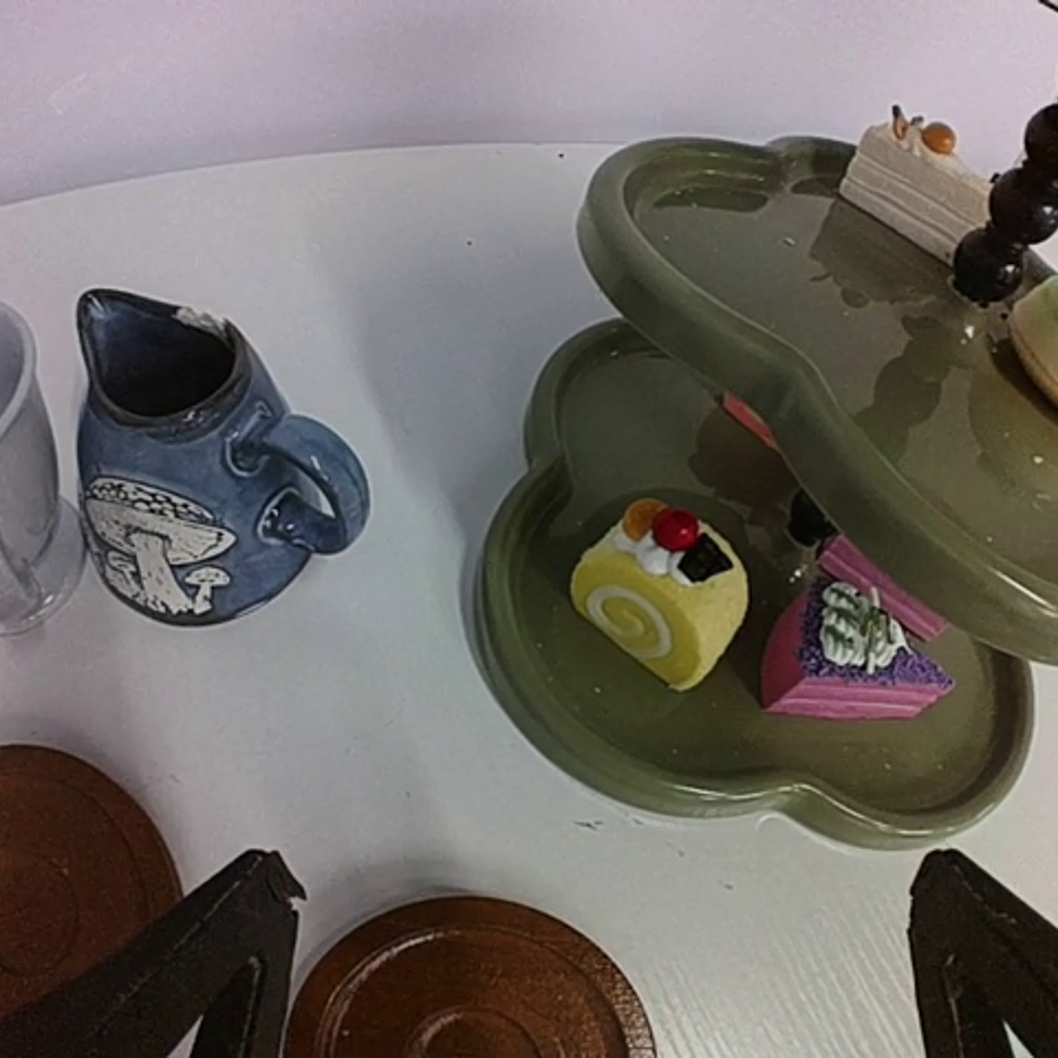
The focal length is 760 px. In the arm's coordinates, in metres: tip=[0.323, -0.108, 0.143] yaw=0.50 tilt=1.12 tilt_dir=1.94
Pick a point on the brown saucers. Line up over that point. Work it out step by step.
Brown saucers: at (463, 984)
Where the gripper would land: (490, 962)
Offset right in the picture ≈ -0.007 m
Offset up in the picture ≈ -0.007 m
Picture right, in the arm's axes = (cos(yaw), sin(yaw)) = (cos(0.50), sin(0.50)) = (0.878, 0.479)
Picture up, in the arm's axes = (-sin(yaw), cos(yaw)) = (-0.479, 0.878)
Move = offset right · picture right + offset up · picture up = -0.007 · (0.878, 0.479) + (-0.007) · (-0.479, 0.878) = (-0.003, -0.009) m
Goal = tip + move = (0.323, -0.108) + (-0.003, -0.009) = (0.320, -0.117) m
Distance to move = √((-0.003)² + (-0.009)²) = 0.009 m
Already lined up (within 0.02 m)? 0.009 < 0.02, so yes
